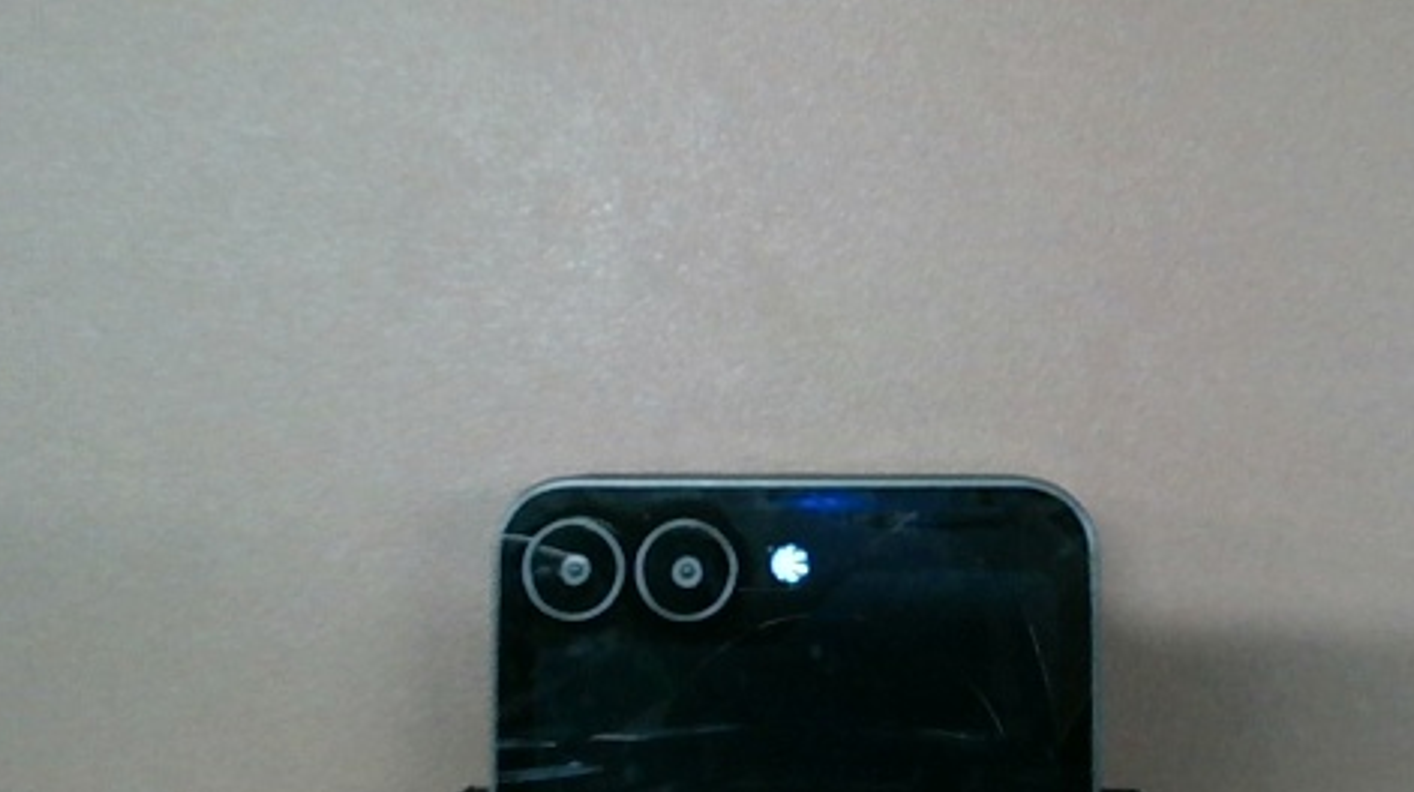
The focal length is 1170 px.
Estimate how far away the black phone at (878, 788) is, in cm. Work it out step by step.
Real size ~ 6.9 cm
Edge pixels: (493, 788), (1097, 788)
Size in pixels = 1097 - 493 = 604 px
Depth = focal length * real size / size in pixels = 1170 * 6.9 / 604 = 13.4 cm
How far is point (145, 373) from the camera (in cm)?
16.6
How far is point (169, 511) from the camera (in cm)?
16.5
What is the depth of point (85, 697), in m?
0.16
